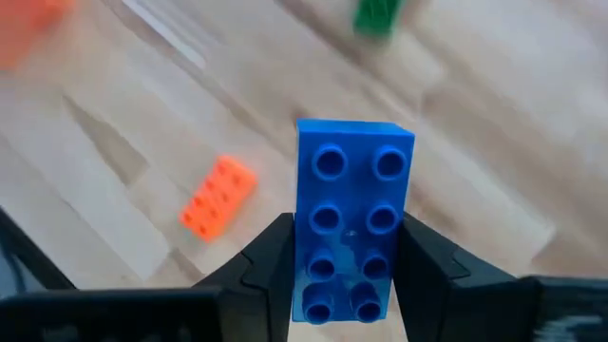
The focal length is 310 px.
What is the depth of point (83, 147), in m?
0.28
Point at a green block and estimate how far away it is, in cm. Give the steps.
Location: (376, 15)
Edges: (354, 18), (397, 18)
Span in the image = 397 - 354 = 43 px
True span ~ 3.3 cm
Depth = focal length * true span / span in the image = 310 * 3.3 / 43 = 23.8 cm
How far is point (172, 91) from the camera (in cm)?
27.5
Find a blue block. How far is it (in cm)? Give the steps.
Location: (353, 152)
Edges: (295, 221), (399, 224)
Span in the image = sqrt((399 - 295)**2 + (224 - 221)**2) = 104 px
True span ~ 3.1 cm
Depth = focal length * true span / span in the image = 310 * 3.1 / 104 = 9.2 cm
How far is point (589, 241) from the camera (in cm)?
22.9
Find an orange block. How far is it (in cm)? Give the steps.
Location: (229, 184)
Edges: (195, 233), (241, 165)
Span in the image = sqrt((241 - 195)**2 + (233 - 165)**2) = 82 px
True span ~ 6.6 cm
Depth = focal length * true span / span in the image = 310 * 6.6 / 82 = 25.0 cm
